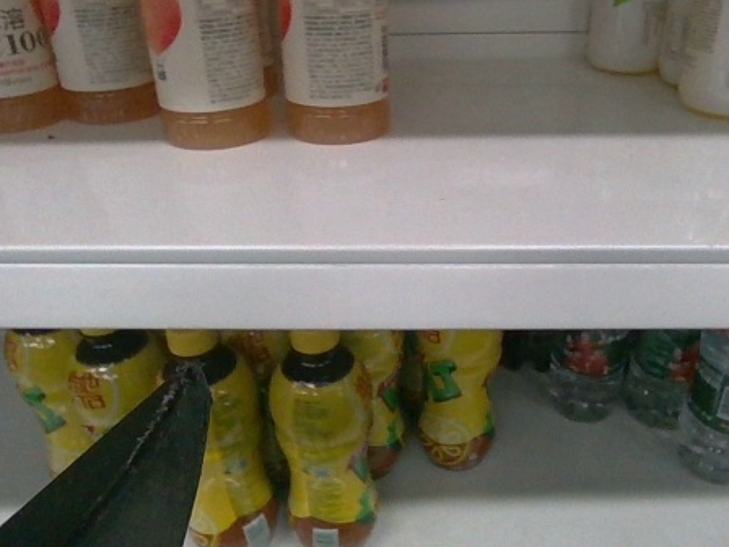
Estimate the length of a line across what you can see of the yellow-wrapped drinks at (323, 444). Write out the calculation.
Physical size ≈ 5.4 cm
Edge pixels: (281, 448), (366, 442)
Size in the image = √((366 - 281)² + (448 - 442)²) = 85 px
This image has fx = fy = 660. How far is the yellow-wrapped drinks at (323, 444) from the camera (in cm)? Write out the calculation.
Depth = focal length × physical size / size in the image = 660 × 5.4 / 85 = 41.9 cm
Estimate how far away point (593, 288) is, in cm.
27.5
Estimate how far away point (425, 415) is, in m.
0.532
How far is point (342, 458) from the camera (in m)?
0.419
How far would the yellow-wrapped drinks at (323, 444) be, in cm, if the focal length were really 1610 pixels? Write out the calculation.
Depth = focal length × physical size / size in the image = 1610 × 5.4 / 85 = 102.3 cm
